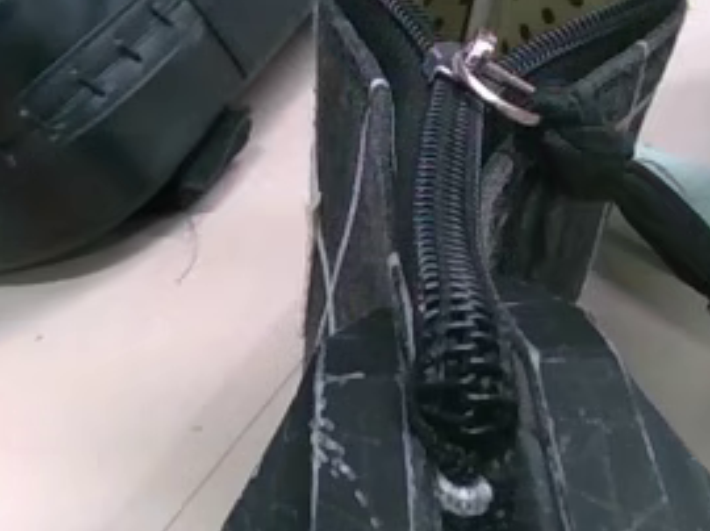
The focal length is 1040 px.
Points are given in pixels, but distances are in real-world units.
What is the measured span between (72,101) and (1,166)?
43 mm

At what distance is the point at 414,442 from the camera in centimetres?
7.0

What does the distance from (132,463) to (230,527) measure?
230mm

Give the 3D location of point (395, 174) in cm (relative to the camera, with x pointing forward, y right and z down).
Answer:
(10.1, 0.4, -0.9)

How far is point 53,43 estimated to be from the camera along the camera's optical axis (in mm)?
381

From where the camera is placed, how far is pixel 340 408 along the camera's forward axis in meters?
0.073

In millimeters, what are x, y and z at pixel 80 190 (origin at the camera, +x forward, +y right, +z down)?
(402, -106, -29)

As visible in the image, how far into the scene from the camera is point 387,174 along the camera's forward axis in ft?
0.343

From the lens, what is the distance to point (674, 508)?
0.065 meters

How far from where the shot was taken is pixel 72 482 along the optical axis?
0.297m

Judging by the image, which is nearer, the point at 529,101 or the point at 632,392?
the point at 632,392

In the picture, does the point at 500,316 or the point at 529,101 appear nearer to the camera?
the point at 500,316

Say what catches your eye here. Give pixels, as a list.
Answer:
- pouch (495, 43)

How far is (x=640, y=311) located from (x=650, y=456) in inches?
7.11

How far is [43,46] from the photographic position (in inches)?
14.96

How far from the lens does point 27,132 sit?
0.389 meters

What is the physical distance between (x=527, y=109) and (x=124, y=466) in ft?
0.704
